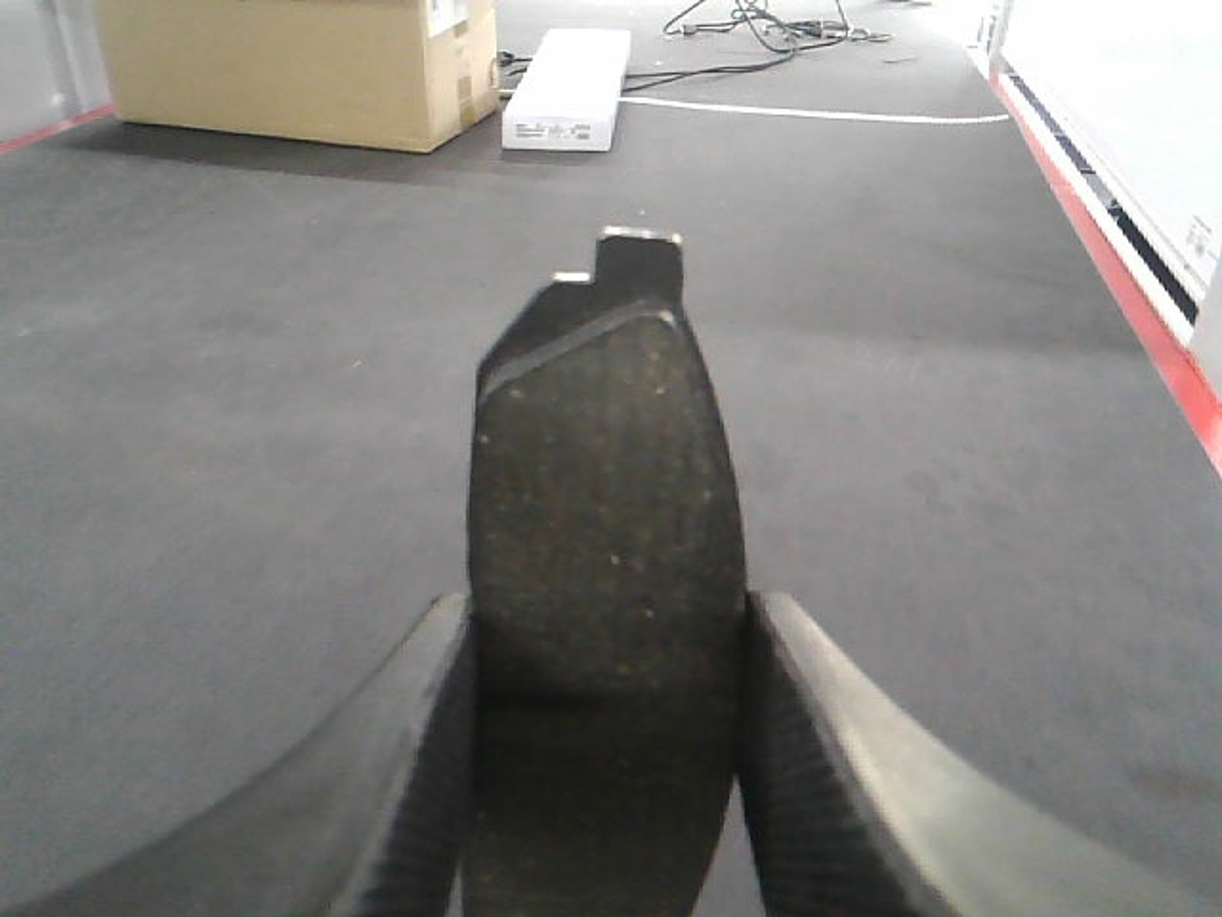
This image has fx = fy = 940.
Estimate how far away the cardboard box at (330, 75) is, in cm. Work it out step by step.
Real size ≈ 49.6 cm
Endpoints: (109, 75), (497, 75)
Size in the image = 497 - 109 = 388 px
Distance from the camera = focal length · real size / size in the image = 940 · 49.6 / 388 = 120.2 cm
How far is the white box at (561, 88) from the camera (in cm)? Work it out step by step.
Real size ≈ 13.6 cm
Endpoints: (517, 87), (618, 91)
Size in the image = √((618 - 517)² + (91 - 87)²) = 101 px
Distance from the camera = focal length · real size / size in the image = 940 · 13.6 / 101 = 126.6 cm
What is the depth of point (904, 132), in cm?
128.3
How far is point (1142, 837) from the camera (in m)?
0.382
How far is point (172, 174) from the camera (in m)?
1.093
